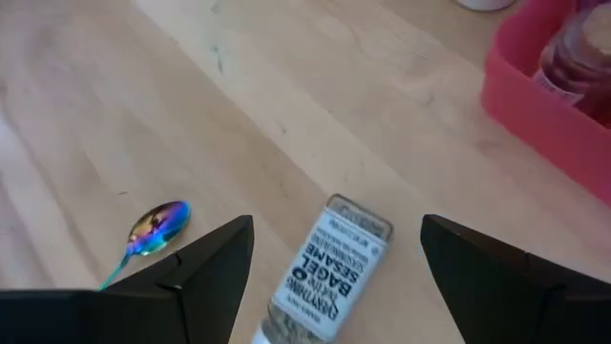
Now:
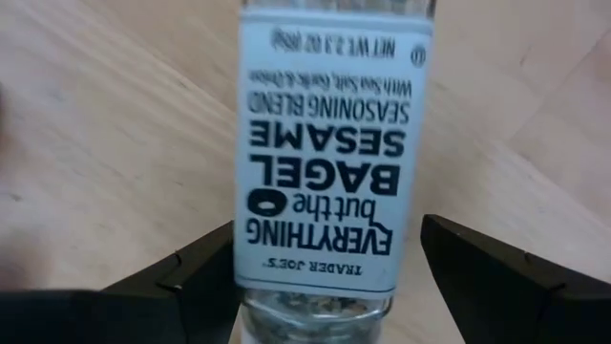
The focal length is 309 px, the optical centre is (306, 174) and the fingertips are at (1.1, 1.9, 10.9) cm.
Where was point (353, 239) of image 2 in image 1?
[323, 306]
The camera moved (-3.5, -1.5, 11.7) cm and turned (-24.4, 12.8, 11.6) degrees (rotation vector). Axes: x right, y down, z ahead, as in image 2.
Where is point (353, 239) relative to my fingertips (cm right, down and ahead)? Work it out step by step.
Same point in image 1: (323, 306)
Lens distortion: small
With the camera's turn undone = (323, 306) rotated by (24.4, -12.8, -11.6) degrees = (266, 169)
Shift in x = 266 − 353 = -87 px
Pixels from centre = 266 − 306 = -40 px
Depth = (focal length × move right − pixels from centre × move ahead) / shift = (309 × (-3.5) − (-40) × 11.7) / (-87) = (-1081.5 − (-468)) / (-87) = -613.5 / (-87) = 7.1 cm
Right of the camera = (x − centre x) × depth / focal length = (353 − 306) × 7.1 / 309 = 1.1 cm
Down from the camera = (y − centre y) × depth / focal length = (239 − 174) × 7.1 / 309 = 1.5 cm
From the fingertips = (right, down, depth) − fingertips = (1.1, 1.5, 7.1) − (1.1, 1.9, 10.9) = (0.0, -0.4, -3.8) cm
Between the fingers? maybe
